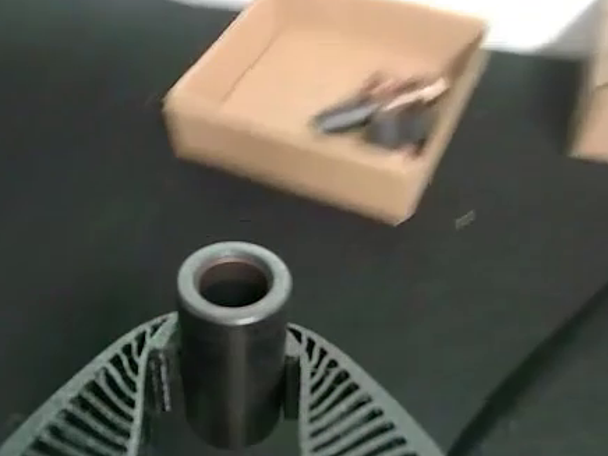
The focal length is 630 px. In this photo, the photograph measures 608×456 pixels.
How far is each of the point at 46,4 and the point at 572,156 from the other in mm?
442

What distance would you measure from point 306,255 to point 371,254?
0.035 metres

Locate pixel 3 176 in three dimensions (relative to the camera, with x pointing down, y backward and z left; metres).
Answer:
(-0.034, -0.400, 0.196)

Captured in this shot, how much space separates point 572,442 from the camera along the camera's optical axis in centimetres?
28.0

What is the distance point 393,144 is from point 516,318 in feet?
0.411

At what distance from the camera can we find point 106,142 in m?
0.418

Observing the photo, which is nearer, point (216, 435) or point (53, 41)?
point (216, 435)

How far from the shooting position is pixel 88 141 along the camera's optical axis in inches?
16.55

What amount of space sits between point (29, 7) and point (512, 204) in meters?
0.438

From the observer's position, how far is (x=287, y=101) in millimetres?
436

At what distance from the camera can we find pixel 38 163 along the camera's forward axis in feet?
1.335

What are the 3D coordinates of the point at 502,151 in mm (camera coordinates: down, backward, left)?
(-46, -393, -118)

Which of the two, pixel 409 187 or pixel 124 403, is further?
pixel 409 187

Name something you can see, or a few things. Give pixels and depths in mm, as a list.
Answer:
- black sleeve [233, 329]: 102 mm

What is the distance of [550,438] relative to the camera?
11.07 inches

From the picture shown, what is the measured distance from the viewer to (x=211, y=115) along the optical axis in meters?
0.367

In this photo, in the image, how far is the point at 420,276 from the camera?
33.4cm

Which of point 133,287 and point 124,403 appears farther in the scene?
point 133,287
